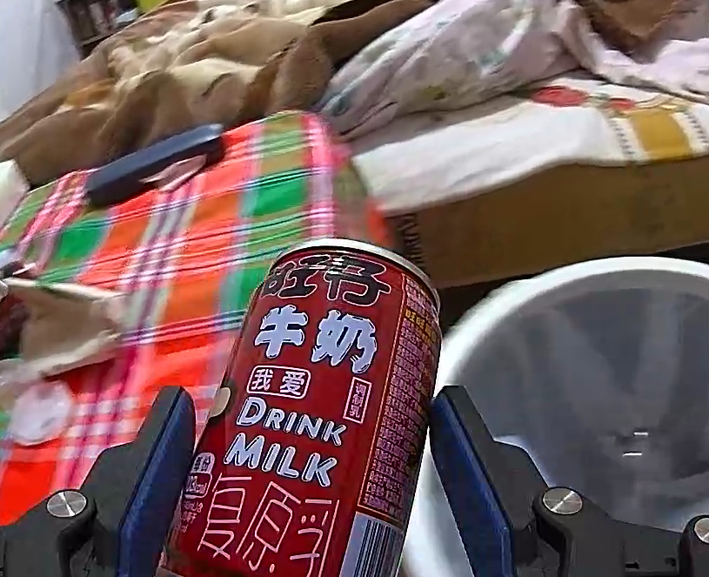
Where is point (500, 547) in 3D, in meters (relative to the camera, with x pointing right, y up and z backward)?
(0.023, -0.039, -0.072)

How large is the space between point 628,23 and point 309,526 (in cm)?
93.1

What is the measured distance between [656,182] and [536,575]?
0.666 meters

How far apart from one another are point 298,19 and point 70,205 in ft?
1.940

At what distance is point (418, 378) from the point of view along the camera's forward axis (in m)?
0.114

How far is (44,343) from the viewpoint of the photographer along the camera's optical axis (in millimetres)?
298

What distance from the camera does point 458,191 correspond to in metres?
0.617

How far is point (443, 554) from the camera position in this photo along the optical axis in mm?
183

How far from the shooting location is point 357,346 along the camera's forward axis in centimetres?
10.8

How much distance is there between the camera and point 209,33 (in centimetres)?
91.6

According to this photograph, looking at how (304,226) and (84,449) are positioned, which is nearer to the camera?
(84,449)

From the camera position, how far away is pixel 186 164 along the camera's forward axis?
466mm

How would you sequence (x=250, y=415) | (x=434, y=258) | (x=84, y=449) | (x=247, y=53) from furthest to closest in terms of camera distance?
(x=247, y=53), (x=434, y=258), (x=84, y=449), (x=250, y=415)

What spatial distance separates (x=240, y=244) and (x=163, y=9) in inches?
60.61

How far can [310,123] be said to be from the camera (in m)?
0.508

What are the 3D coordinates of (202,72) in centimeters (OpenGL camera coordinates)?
(-23.1, 33.3, -75.4)

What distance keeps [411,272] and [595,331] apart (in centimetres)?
21.0

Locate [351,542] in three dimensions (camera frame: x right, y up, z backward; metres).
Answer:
(0.000, -0.046, -0.090)

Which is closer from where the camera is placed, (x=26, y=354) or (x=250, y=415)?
(x=250, y=415)

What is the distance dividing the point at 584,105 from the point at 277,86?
419 millimetres

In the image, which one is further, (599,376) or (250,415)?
(599,376)

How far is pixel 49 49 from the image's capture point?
1890mm

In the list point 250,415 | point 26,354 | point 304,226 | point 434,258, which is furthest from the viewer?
point 434,258
